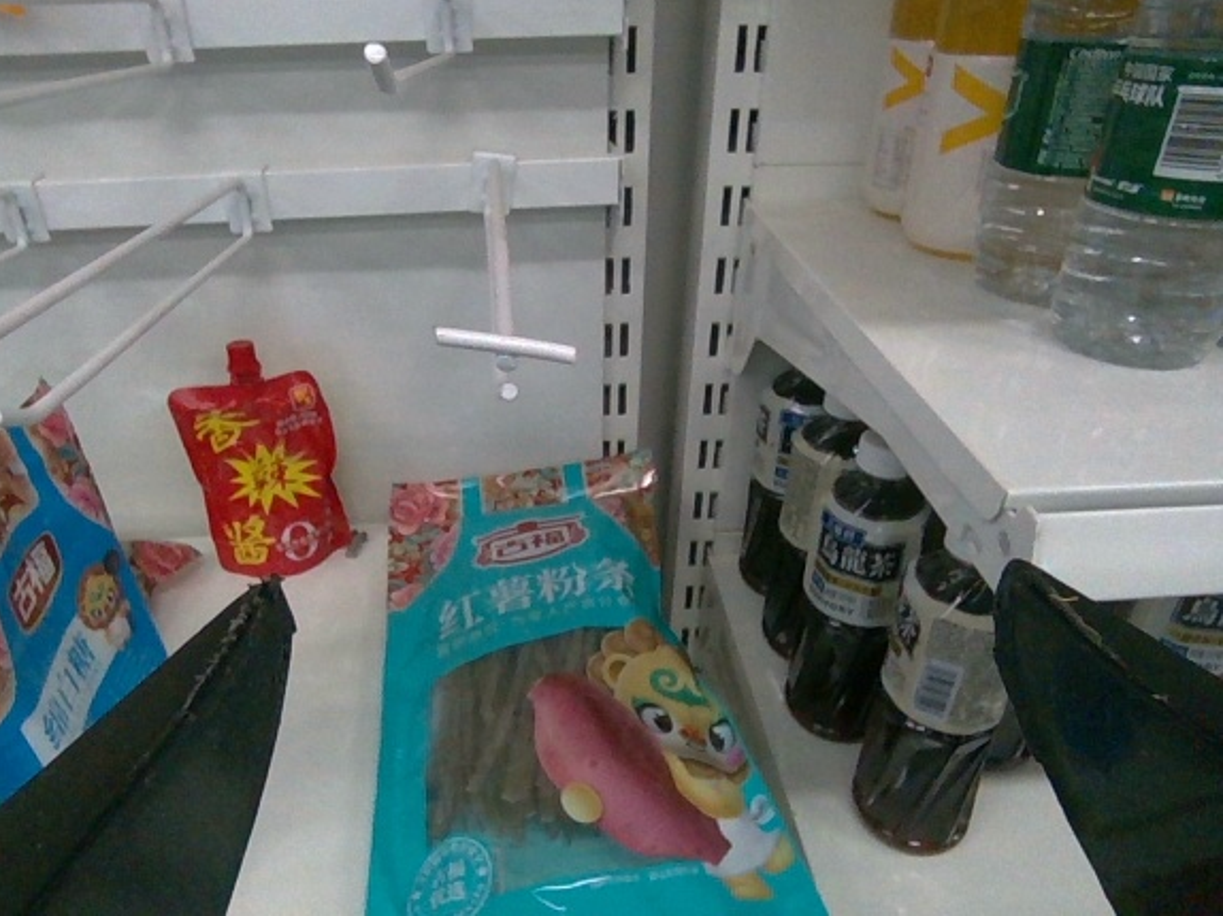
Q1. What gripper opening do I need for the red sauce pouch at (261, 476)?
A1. 9.4 cm

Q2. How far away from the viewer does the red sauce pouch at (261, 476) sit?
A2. 57.9 cm

